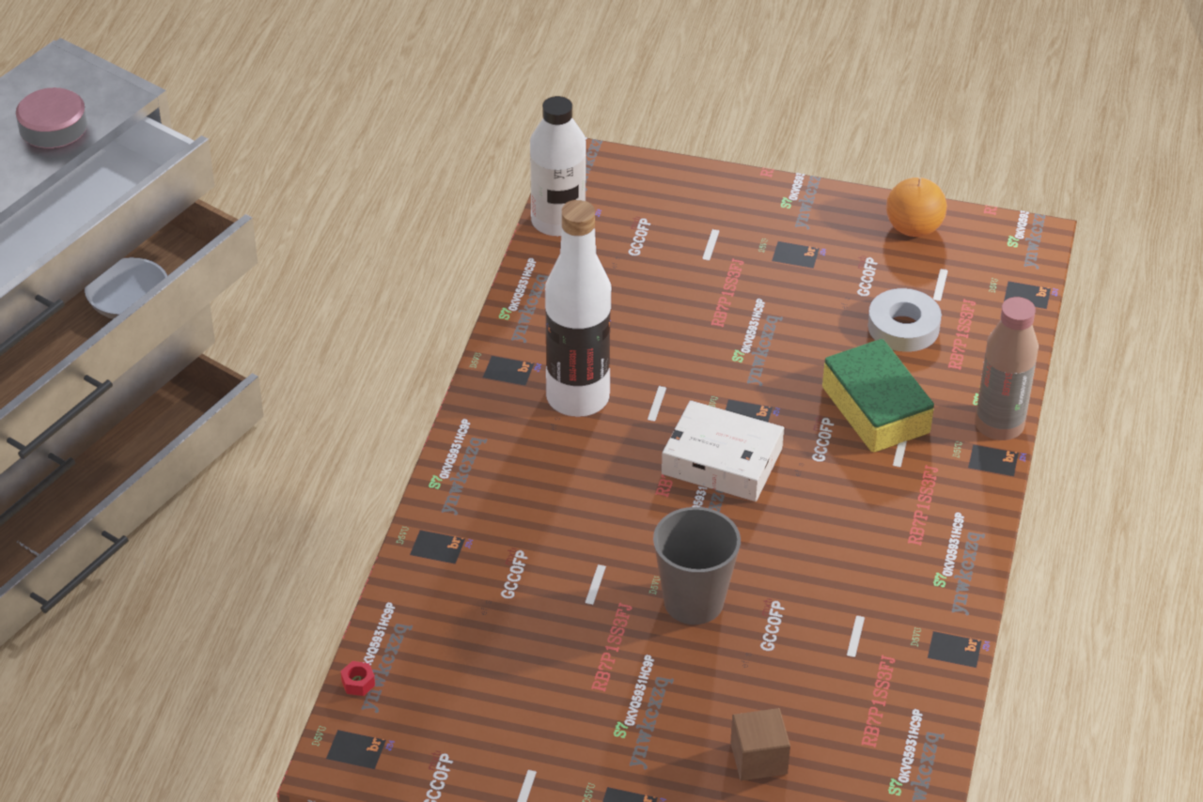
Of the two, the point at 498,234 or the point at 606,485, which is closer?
the point at 606,485

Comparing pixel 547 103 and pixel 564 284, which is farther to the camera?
pixel 547 103

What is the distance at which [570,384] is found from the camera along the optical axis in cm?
241.9

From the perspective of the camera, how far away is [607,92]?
4.116m

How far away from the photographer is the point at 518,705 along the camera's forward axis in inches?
86.74

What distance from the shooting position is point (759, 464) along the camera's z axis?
2365mm

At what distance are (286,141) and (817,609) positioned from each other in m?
1.961

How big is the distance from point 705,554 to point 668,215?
1.625 ft

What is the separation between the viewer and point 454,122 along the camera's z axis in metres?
4.059

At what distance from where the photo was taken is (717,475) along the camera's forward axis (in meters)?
2.367

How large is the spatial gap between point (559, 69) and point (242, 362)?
81.0 cm

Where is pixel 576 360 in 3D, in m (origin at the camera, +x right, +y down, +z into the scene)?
(-0.023, -0.038, 2.395)

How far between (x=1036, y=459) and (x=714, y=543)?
1.378 m

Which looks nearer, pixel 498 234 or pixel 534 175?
pixel 534 175

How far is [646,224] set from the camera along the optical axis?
8.670ft

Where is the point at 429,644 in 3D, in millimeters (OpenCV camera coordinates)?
(-149, 212, 2250)

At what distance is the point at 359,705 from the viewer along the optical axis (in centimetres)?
220.2

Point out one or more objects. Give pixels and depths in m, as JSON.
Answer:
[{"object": "nut", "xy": [354, 671], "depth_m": 2.219}, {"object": "cup", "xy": [695, 562], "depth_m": 2.288}]
